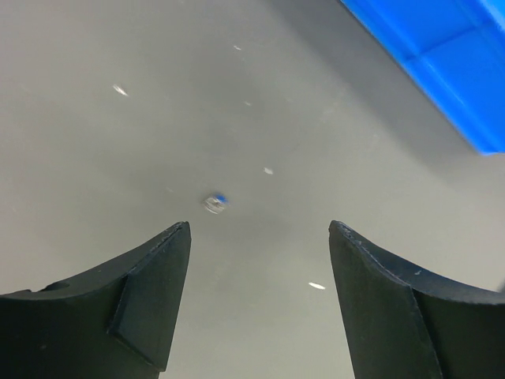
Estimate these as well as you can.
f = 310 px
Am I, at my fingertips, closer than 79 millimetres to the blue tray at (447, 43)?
no
